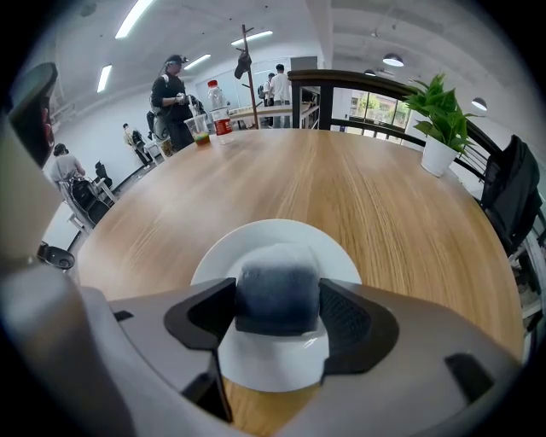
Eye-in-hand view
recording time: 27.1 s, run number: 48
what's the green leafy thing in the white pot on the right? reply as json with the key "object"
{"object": "plant"}
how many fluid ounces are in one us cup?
8 fluid ounces
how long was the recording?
the recording was 27.1 s long.
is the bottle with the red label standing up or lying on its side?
standing upright
how much farther is the spot at (287,175) compared to the white plate at (223,257)
Answer in mm. Return JSON.
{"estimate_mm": 108}
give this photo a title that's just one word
gripping
